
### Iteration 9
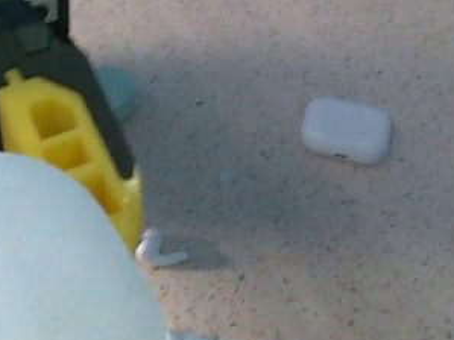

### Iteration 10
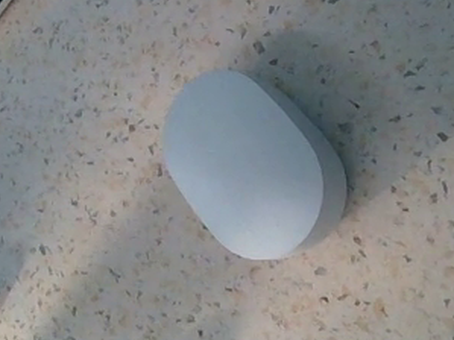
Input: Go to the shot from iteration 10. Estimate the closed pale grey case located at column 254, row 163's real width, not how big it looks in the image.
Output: I'd put it at 42 millimetres.
